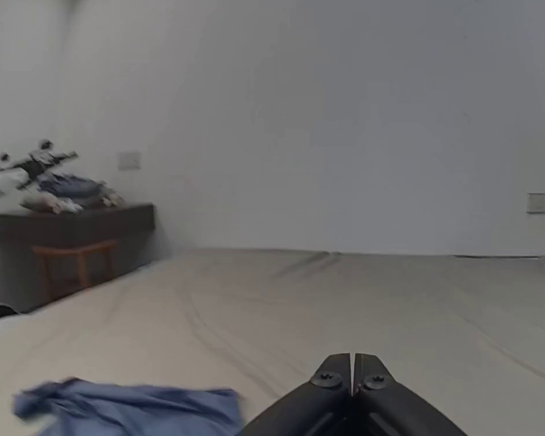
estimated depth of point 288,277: 1.17 m
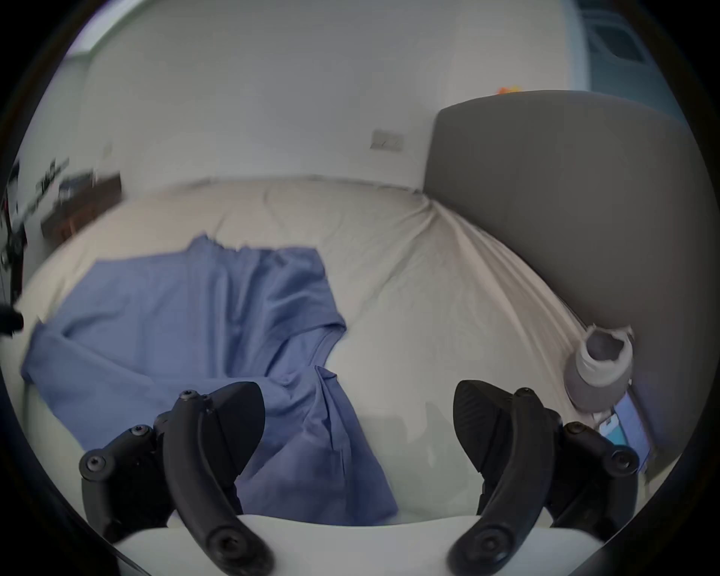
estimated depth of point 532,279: 0.37 m
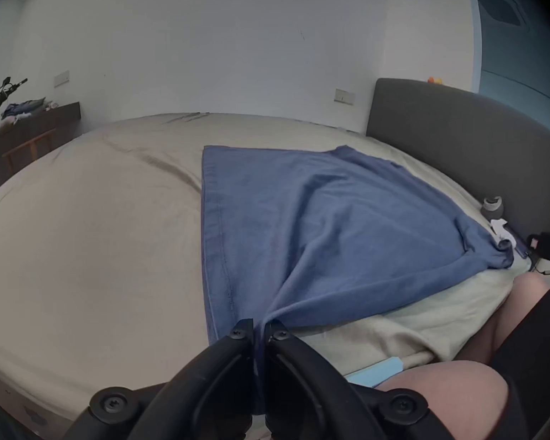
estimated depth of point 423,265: 0.21 m
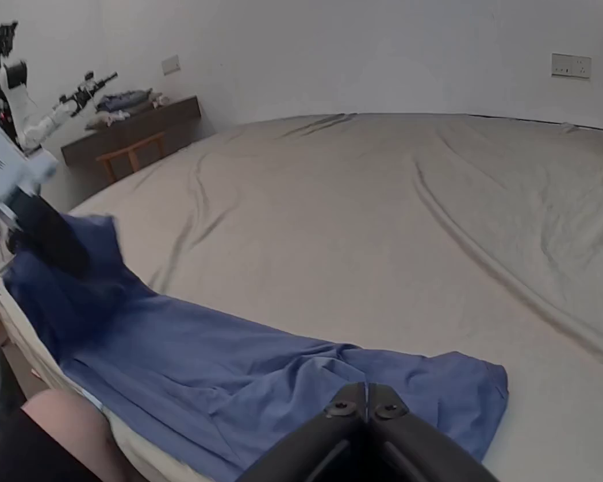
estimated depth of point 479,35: 1.00 m
